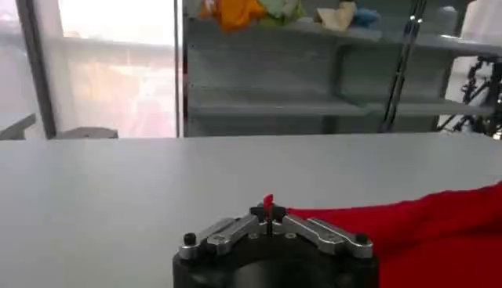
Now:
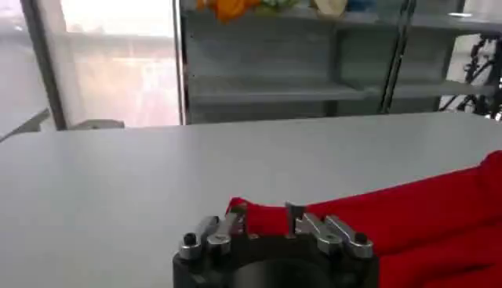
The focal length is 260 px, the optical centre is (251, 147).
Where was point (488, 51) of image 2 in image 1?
[485, 73]
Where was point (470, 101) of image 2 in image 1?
[467, 121]
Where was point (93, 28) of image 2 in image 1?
[91, 35]
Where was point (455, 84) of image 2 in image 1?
[453, 104]
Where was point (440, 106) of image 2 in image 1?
[438, 125]
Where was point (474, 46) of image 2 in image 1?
[471, 68]
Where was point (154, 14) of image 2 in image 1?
[154, 22]
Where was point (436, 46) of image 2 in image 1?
[435, 66]
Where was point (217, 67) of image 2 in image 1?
[217, 78]
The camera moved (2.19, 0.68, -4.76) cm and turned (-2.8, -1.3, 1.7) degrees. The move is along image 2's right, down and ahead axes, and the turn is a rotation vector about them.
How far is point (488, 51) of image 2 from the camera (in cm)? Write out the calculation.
In image 1: (485, 73)
Lens distortion: small
With the camera's turn undone = (485, 73) rotated by (2.8, 1.3, -1.7) degrees = (497, 50)
Shift in x = 497 - 488 = 9 px, too small to triangulate
Depth ≈ 188.3 cm
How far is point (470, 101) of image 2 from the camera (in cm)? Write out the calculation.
In image 1: (467, 121)
Lens distortion: small
With the camera's turn undone = (467, 121) rotated by (2.8, 1.3, -1.7) degrees = (478, 101)
Shift in x = 478 - 470 = 8 px, too small to triangulate
Depth ≈ 210.2 cm
